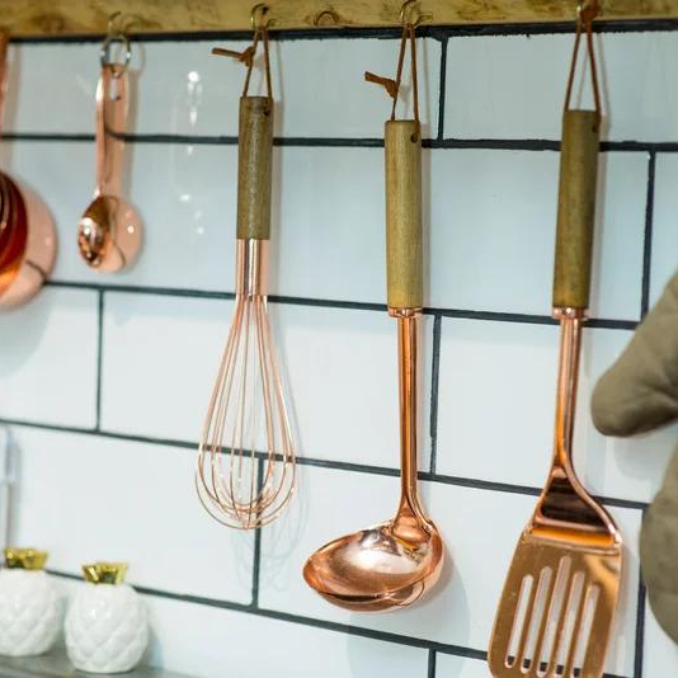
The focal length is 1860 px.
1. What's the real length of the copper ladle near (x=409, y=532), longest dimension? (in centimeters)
29.0 cm
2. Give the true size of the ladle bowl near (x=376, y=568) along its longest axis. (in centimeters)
8.3 cm
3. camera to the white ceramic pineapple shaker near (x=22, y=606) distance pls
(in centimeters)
121.2 cm
